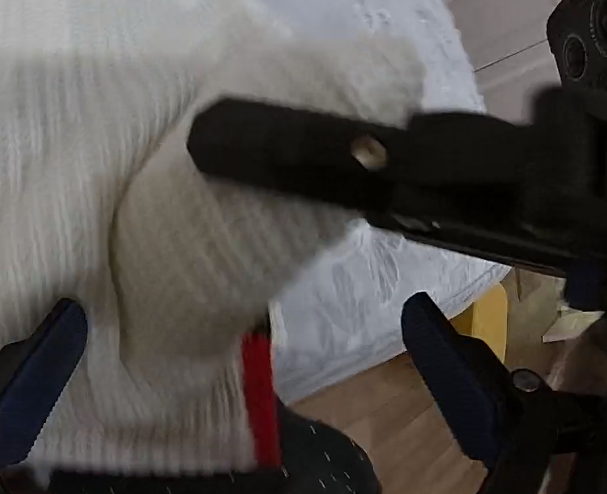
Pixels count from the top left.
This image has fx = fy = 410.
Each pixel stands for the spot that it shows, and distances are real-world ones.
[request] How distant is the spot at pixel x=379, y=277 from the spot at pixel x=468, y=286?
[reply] Approximately 24.7 cm
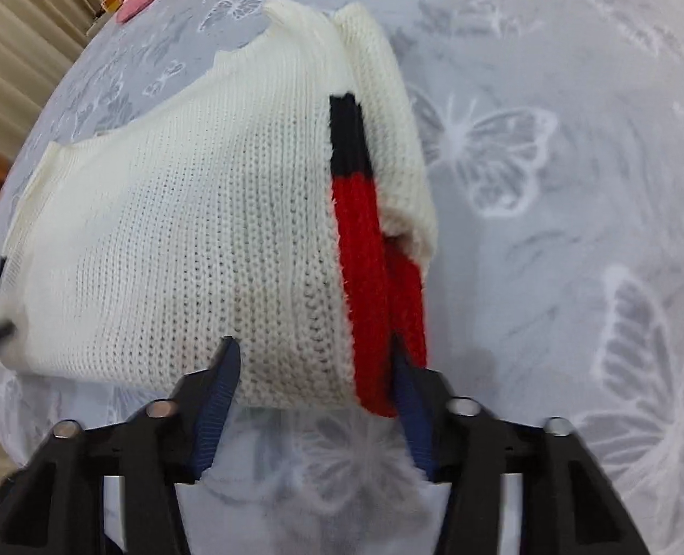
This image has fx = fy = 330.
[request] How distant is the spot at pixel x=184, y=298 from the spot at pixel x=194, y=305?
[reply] Approximately 0.8 cm
